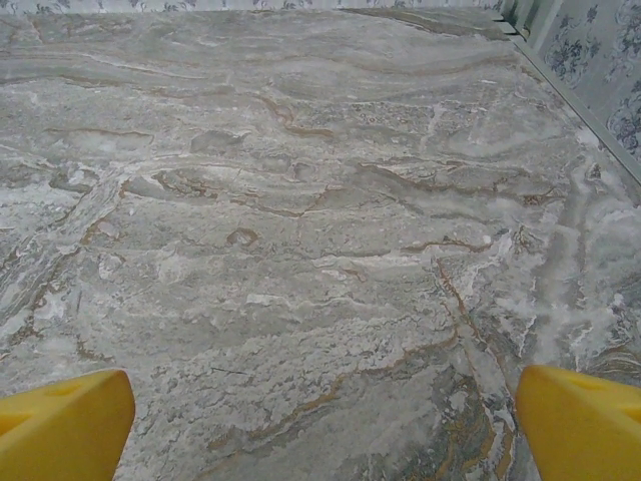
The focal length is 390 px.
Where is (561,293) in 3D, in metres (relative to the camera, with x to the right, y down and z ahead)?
(0.112, 0.024, 0.181)

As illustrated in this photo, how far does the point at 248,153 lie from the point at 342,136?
5.9 cm

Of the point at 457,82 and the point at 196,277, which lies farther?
the point at 457,82

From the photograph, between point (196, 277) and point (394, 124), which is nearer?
point (196, 277)

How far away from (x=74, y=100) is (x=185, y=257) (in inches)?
6.35

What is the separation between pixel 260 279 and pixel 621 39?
365 millimetres

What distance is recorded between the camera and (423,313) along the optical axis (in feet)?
0.565

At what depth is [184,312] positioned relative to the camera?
0.168 metres

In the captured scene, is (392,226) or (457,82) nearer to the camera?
(392,226)

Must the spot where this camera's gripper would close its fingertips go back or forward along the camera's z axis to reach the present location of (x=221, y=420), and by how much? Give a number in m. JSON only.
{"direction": "forward", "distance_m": 0.049}

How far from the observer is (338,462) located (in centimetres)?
13.5

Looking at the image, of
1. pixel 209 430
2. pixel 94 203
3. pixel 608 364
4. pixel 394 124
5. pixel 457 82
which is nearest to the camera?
pixel 209 430

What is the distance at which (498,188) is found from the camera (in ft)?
0.729

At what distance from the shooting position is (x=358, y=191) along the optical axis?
0.217m

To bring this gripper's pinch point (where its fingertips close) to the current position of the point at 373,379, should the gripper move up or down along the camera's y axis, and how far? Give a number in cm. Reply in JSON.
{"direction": "down", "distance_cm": 1.9}

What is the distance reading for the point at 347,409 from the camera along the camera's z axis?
146 millimetres

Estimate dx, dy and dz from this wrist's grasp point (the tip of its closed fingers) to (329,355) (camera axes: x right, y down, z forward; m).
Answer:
(0.002, 0.011, 0.066)

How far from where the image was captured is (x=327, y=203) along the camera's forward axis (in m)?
0.210

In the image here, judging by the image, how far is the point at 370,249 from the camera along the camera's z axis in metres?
0.193

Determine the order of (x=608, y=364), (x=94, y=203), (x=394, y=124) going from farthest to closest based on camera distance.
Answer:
(x=394, y=124) → (x=94, y=203) → (x=608, y=364)

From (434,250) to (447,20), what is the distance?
0.885 ft

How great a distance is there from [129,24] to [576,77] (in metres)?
0.412

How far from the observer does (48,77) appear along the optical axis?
27.5 centimetres

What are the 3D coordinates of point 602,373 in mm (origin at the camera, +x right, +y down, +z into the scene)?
(117, 55, 161)

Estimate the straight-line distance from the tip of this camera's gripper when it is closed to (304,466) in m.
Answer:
0.060

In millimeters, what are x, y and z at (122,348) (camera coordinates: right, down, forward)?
(-81, 43, 157)

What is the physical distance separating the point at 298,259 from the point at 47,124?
189 millimetres
